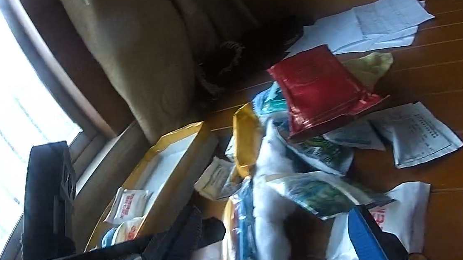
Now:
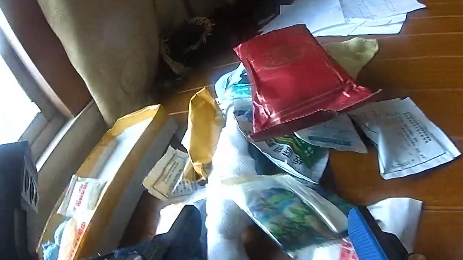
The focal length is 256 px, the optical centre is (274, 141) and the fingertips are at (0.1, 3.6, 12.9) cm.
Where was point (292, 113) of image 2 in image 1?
[320, 119]
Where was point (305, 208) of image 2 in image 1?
[334, 190]
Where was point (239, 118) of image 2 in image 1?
[278, 128]
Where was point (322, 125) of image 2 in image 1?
[345, 128]
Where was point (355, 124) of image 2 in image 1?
[374, 127]
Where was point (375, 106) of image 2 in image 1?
[391, 111]
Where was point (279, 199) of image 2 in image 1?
[314, 185]
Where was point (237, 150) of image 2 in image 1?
[277, 153]
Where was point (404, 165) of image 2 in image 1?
[415, 157]
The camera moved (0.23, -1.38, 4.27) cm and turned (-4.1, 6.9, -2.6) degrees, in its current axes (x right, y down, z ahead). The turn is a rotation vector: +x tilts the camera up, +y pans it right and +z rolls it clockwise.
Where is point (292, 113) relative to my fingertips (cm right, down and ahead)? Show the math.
In image 1: (320, 119)
Lens distortion: small
Corrected for the turn = (320, 119) rotated by (4.1, -6.9, 2.6) degrees = (290, 102)
Disparity in y = 102 − 113 = -11 px
Pixels from centre = 102 − 141 = -39 px
Depth = (focal length × move down − pixels from centre × move ahead) / disparity = (256 × (-1.38) − (-39) × 4.27) / (-11) = (-353.28 − (-166.53)) / (-11) = -186.75 / (-11) = 17.0 cm
Right of the camera = (x − centre x) × depth / focal length = (292 − 274) × 17.0 / 256 = 1.2 cm
Down from the camera = (y − centre y) × depth / focal length = (113 − 141) × 17.0 / 256 = -1.9 cm
Offset = (right, down, depth) − fingertips = (1.2, -1.9, 17.0) − (0.1, 3.6, 12.9) = (1.1, -5.5, 4.1) cm
Would the fingertips close on that exact spot? no
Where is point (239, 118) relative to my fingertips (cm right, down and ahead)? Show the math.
In image 1: (278, 128)
Lens distortion: small
Corrected for the turn = (278, 128) rotated by (4.1, -6.9, 2.6) degrees = (248, 109)
Disparity in x = 248 − 239 = 9 px, too small to triangulate
Estimated depth ≈ 21.3 cm
Right of the camera = (x − centre x) × depth / focal length = (239 − 274) × 21.3 / 256 = -2.9 cm
Down from the camera = (y − centre y) × depth / focal length = (118 − 141) × 21.3 / 256 = -1.9 cm
Offset = (right, down, depth) − fingertips = (-2.9, -1.9, 21.3) − (0.1, 3.6, 12.9) = (-3.0, -5.5, 8.4) cm
Would the fingertips close on that exact spot? no
